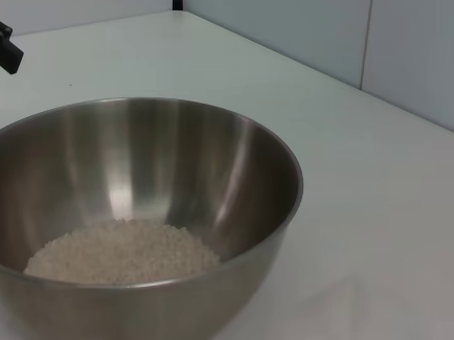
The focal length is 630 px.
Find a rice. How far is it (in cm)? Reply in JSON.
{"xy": [121, 251], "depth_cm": 46.9}
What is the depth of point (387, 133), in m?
0.650
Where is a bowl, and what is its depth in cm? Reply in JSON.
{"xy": [128, 153], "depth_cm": 50.2}
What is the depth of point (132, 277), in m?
0.436
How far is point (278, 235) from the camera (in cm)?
35.3
